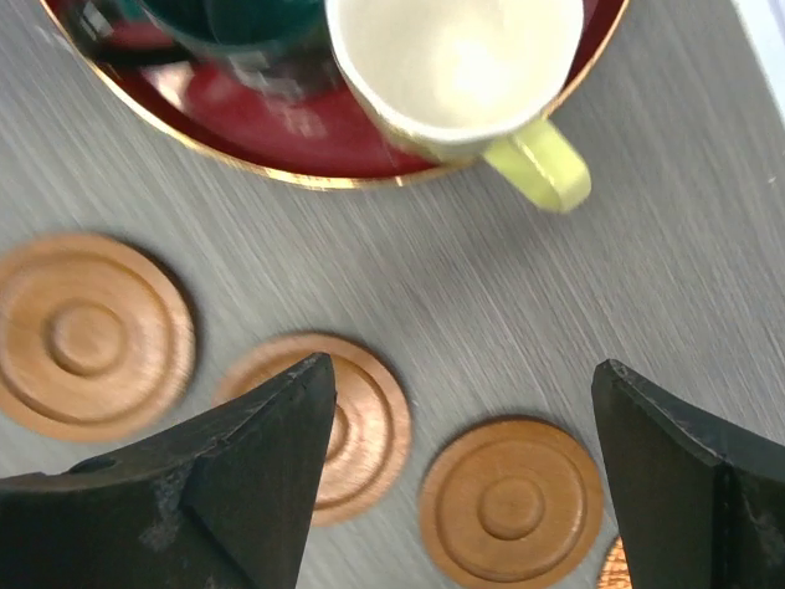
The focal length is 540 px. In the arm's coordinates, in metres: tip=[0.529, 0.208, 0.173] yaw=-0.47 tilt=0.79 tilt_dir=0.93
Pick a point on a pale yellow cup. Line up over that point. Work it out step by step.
Pale yellow cup: at (455, 65)
Spot straight below the gripper: (420, 310)
Offset right in the picture ≈ 0.004 m
Offset up in the picture ≈ 0.098 m
Picture right, in the arm's axes = (cos(yaw), sin(yaw)) = (cos(-0.47), sin(-0.47)) = (0.892, -0.453)
Picture up, in the arm's axes = (-sin(yaw), cos(yaw)) = (0.453, 0.892)
Move = offset right × picture right + offset up × picture up = 0.004 × (0.892, -0.453) + 0.098 × (0.453, 0.892) = (0.048, 0.086) m
Target = tip + move = (0.529, 0.208) + (0.048, 0.086) = (0.577, 0.294) m
Distance to move = √(0.048² + 0.086²) = 0.098 m
Lined up to begin with (within 0.02 m)? 0.098 ≥ 0.02, so no
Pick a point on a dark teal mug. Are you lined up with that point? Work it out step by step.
Dark teal mug: at (291, 40)
Spot straight below the gripper: (420, 310)
Offset right in the picture ≈ -0.054 m
Offset up in the picture ≈ 0.111 m
Picture right, in the arm's axes = (cos(yaw), sin(yaw)) = (cos(-0.47), sin(-0.47)) = (0.892, -0.453)
Picture up, in the arm's axes = (-sin(yaw), cos(yaw)) = (0.453, 0.892)
Move = offset right × picture right + offset up × picture up = -0.054 × (0.892, -0.453) + 0.111 × (0.453, 0.892) = (0.002, 0.123) m
Target = tip + move = (0.529, 0.208) + (0.002, 0.123) = (0.531, 0.331) m
Distance to move = √(0.002² + 0.123²) = 0.123 m
Lined up (within 0.02 m)? 0.123 ≥ 0.02, so no
